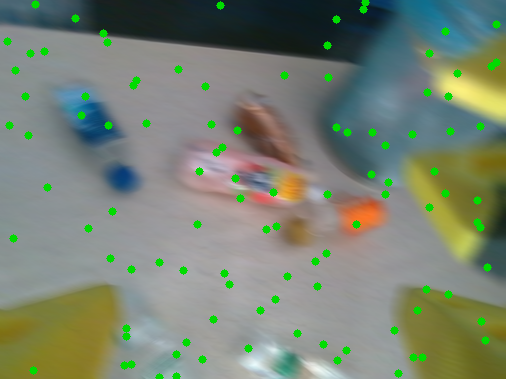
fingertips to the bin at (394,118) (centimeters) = 43
